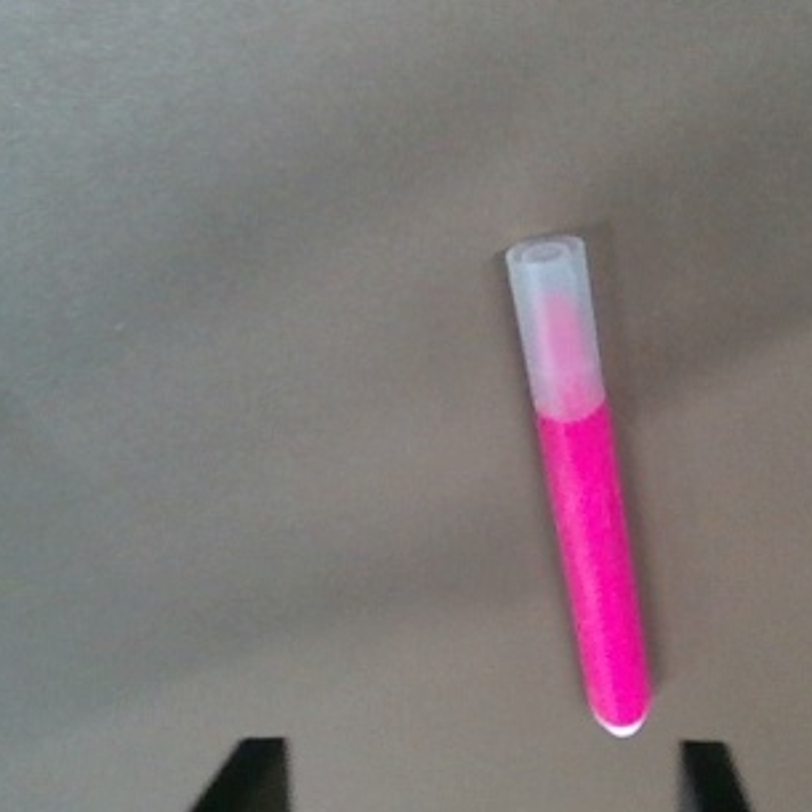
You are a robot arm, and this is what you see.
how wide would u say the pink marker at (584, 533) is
Roughly 0.016 m.
